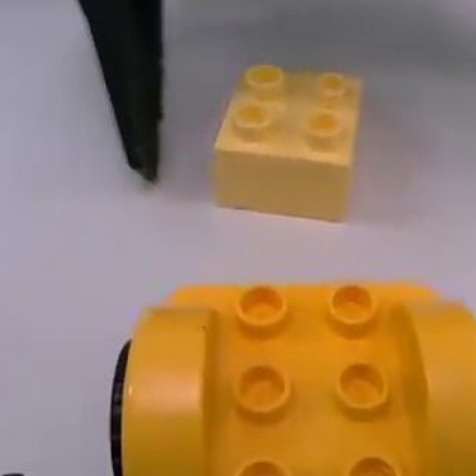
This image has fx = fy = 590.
Operator: Would you mind estimating how wide the block located at 288,131 is in centimeters? Digits only.
Robot: 3.2
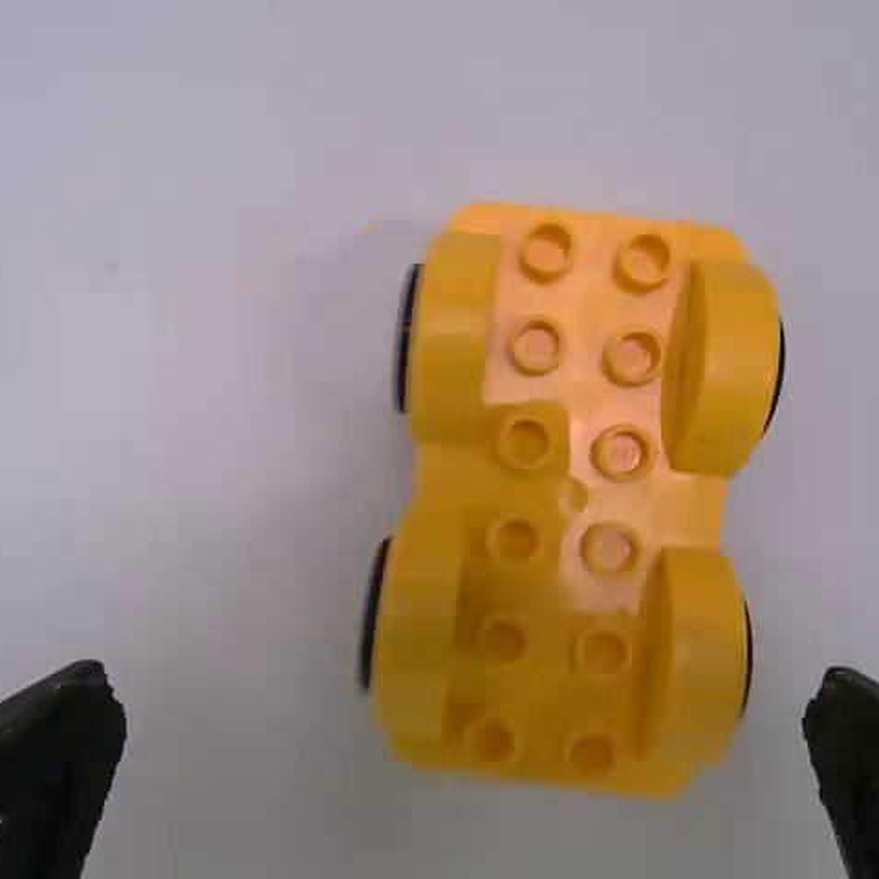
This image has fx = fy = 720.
Operator: Would you mind estimating how wide the yellow curved block located at 594,352 is in centimeters? Digits only.
Robot: 5.0
